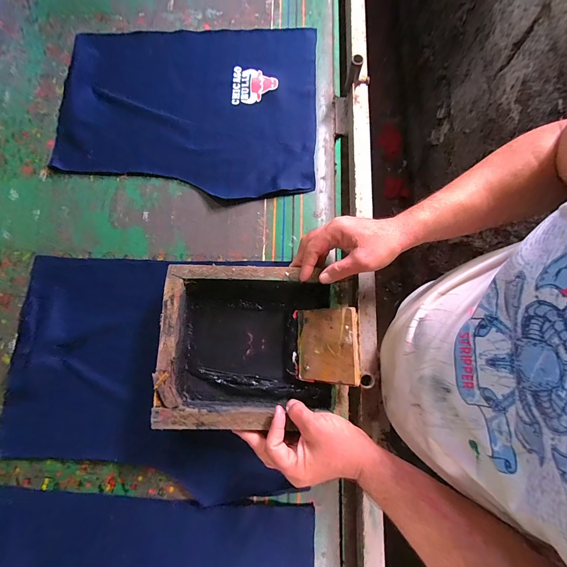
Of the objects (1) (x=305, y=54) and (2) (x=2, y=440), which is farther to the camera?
(1) (x=305, y=54)

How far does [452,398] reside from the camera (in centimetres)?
30.8

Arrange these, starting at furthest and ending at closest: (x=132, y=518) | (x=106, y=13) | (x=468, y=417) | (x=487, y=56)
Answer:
(x=487, y=56)
(x=106, y=13)
(x=132, y=518)
(x=468, y=417)

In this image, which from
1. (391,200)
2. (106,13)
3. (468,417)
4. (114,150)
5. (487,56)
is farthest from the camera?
(391,200)

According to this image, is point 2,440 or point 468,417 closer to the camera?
point 468,417

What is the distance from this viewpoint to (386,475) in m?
0.339

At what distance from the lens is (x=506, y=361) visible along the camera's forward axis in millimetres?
276

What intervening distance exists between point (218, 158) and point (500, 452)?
0.557 m

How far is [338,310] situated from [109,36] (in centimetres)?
70.9

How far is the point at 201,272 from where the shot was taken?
438 millimetres

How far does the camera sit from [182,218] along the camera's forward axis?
1.686 ft

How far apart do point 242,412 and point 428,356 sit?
25.0 cm

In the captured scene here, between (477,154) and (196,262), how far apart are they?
3.131 feet

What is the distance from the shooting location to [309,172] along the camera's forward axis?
0.517 m

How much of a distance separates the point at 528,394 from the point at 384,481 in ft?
0.609

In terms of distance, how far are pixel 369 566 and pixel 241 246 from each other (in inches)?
20.01

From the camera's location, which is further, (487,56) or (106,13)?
(487,56)

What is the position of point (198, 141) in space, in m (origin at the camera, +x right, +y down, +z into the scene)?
(-0.155, -0.258, 0.534)

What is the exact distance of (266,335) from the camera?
0.465 m

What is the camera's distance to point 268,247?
50.1 centimetres

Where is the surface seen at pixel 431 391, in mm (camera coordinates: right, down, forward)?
(167, 122, 330)

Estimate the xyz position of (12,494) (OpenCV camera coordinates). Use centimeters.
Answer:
(-40.9, 31.9, 44.2)

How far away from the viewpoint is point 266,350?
1.505ft
